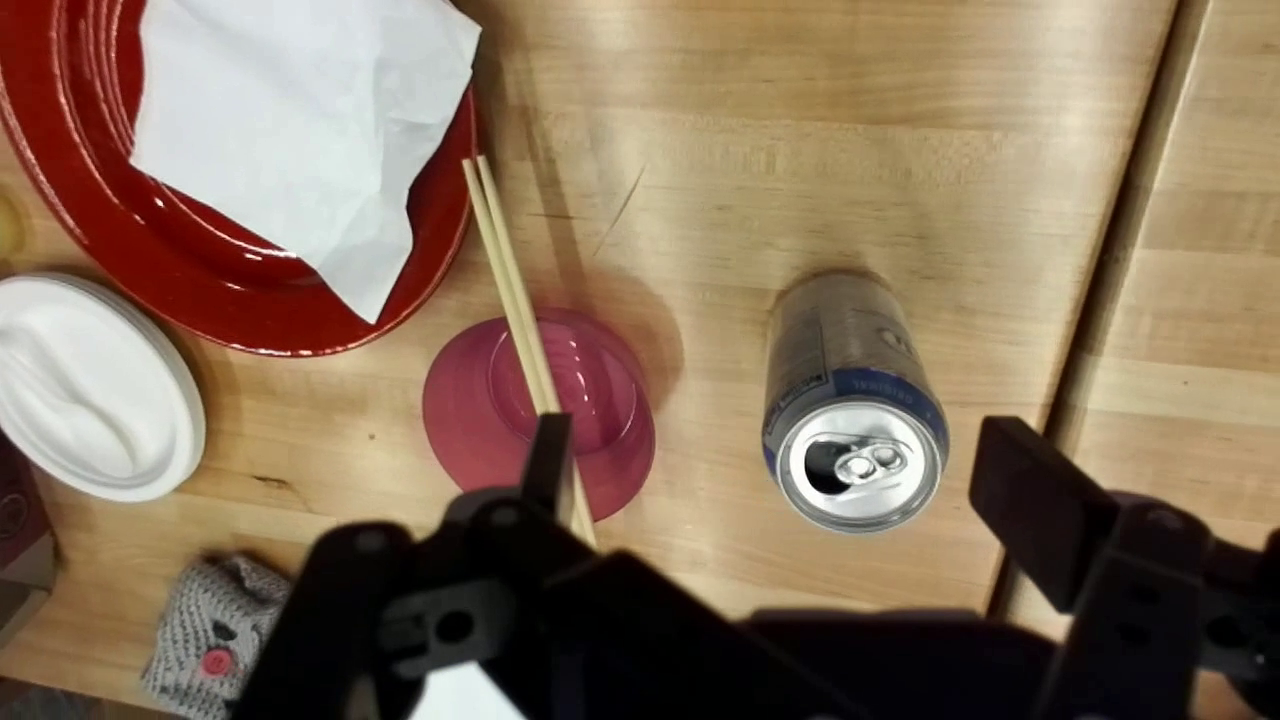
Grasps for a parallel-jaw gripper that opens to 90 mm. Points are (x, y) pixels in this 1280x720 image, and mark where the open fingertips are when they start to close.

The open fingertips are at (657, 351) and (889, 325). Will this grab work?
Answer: No

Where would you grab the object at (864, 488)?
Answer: [[736, 430], [969, 402]]

